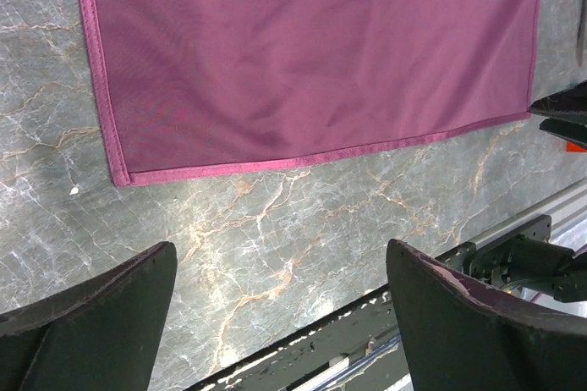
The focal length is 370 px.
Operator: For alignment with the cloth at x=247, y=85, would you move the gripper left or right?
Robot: left
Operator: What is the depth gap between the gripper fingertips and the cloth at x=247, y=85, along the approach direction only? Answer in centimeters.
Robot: 14.1
